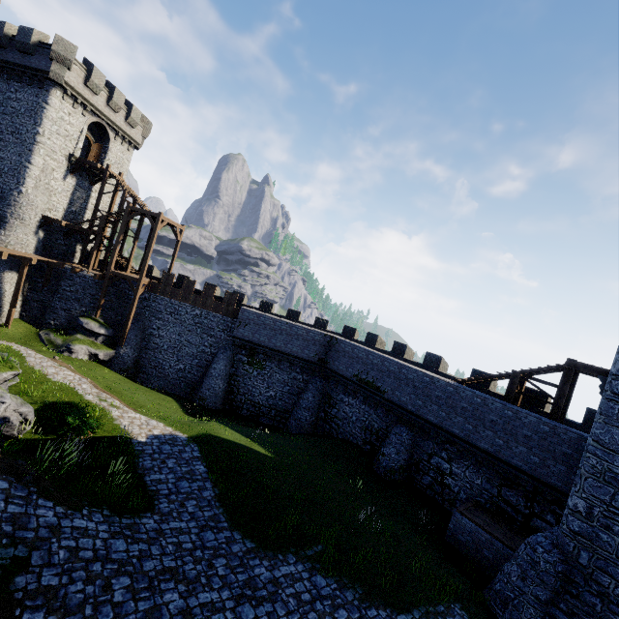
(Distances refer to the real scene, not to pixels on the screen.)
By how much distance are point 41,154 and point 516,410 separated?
125 ft

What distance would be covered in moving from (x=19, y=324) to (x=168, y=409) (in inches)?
600

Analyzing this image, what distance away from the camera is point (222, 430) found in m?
19.0

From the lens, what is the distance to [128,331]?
2672 cm

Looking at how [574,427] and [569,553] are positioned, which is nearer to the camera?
[569,553]

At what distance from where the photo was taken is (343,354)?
2419 centimetres

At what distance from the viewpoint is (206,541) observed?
10141 mm

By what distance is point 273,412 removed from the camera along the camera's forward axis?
87.0 ft

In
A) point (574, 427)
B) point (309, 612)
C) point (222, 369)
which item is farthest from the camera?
point (222, 369)

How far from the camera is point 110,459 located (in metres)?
12.6

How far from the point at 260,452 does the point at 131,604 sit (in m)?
10.0

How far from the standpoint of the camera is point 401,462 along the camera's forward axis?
60.8 feet

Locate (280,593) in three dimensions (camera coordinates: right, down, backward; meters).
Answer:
(-0.84, 8.38, -9.13)

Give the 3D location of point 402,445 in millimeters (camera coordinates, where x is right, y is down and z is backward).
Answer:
(5664, 8246, -18781)

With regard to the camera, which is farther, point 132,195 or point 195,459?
point 132,195

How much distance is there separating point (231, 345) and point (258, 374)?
136 inches

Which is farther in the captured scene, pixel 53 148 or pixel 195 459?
pixel 53 148

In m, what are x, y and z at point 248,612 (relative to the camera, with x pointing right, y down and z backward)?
(-1.63, 8.07, -8.23)

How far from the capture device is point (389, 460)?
1869 centimetres

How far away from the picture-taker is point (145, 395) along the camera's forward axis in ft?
74.4

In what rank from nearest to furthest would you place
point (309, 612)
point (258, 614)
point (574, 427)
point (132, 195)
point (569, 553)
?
point (258, 614) → point (309, 612) → point (569, 553) → point (574, 427) → point (132, 195)

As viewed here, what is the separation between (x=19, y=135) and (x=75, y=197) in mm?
5709

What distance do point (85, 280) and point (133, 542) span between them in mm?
25039
